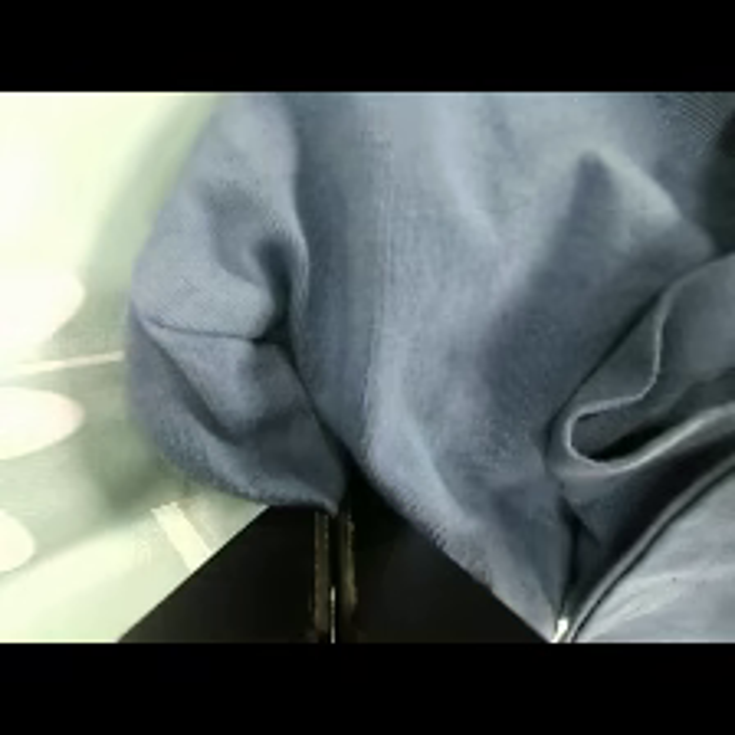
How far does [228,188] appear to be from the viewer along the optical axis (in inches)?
4.72

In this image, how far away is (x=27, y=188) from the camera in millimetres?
109

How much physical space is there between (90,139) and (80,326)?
2.8 cm

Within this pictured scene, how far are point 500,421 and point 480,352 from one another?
0.014 m

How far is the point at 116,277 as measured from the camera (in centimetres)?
12.2

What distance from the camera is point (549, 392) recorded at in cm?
14.6

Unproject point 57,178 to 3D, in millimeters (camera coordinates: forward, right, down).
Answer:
(111, -40, -28)

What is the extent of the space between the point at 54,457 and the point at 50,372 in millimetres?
16

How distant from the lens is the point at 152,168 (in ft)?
0.388

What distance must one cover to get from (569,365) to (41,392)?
9.2 cm

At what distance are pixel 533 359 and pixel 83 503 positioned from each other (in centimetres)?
8.4

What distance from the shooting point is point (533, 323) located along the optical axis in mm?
143

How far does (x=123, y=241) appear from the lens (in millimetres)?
120

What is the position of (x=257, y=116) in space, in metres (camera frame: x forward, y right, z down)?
(0.119, -0.013, -0.040)

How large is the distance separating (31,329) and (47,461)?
0.024m

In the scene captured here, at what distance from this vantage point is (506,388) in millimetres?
144

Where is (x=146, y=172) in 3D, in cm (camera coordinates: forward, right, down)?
(11.8, -2.9, -3.1)

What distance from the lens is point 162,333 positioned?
0.120 m
